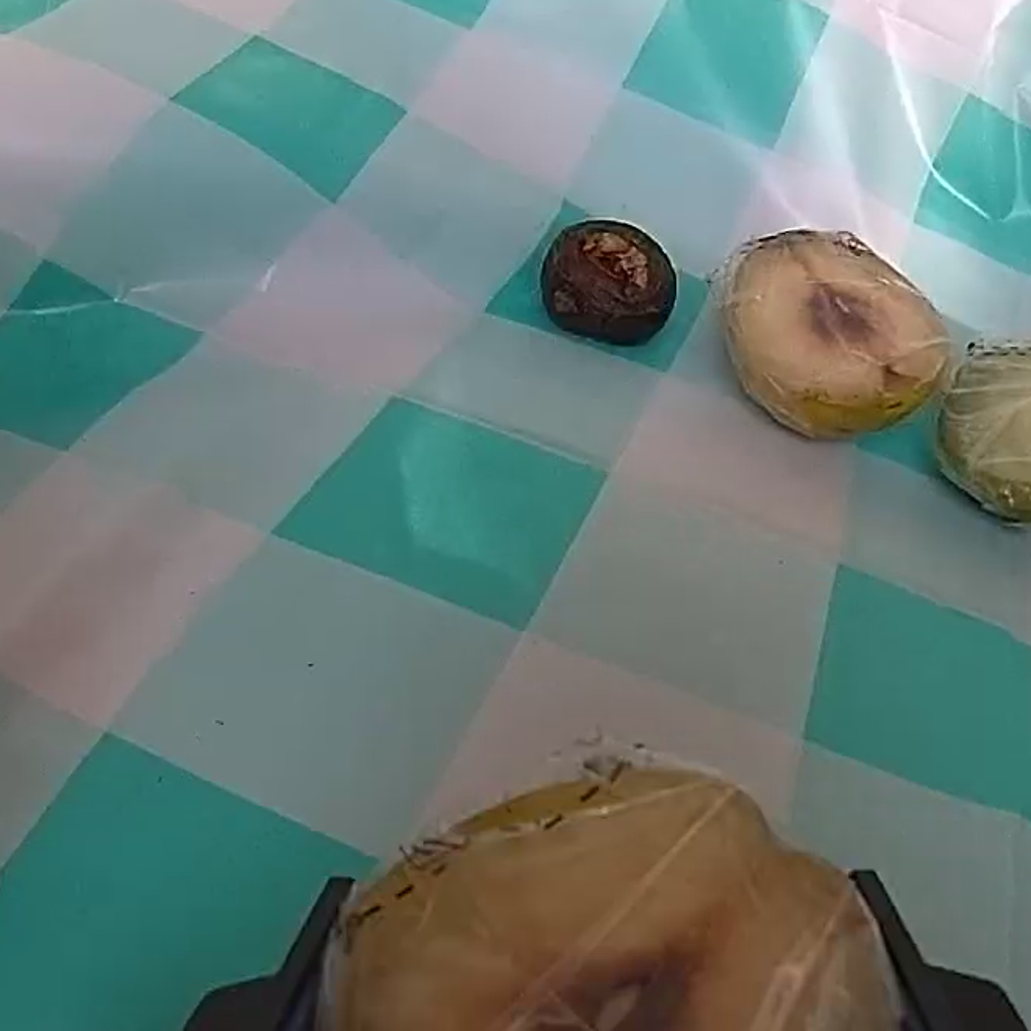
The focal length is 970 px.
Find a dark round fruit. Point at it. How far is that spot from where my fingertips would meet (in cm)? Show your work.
Where the fingertips would meet: at (607, 909), depth ≈ 13.1 cm
Dark round fruit: at (606, 277), depth ≈ 25.3 cm
Forward = object depth − fingertip depth = 25.3 − 13.1 = 12.2 cm
Right of the fingertips ≈ 0.0 cm
Down from the fingertips ≈ -14.0 cm
Distance = √(forward² + right² + down²) = √(12.2² + 0.0² + (-14.0)²) = 18.6 cm
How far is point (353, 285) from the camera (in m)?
0.242
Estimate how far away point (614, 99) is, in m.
0.286
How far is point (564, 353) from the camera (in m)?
0.254
